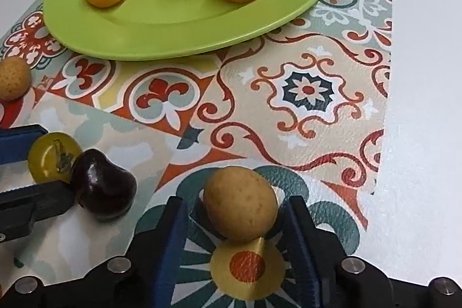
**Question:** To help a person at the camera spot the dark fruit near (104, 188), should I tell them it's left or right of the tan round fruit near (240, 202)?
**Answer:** left

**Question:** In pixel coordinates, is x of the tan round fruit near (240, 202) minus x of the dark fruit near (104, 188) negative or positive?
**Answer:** positive

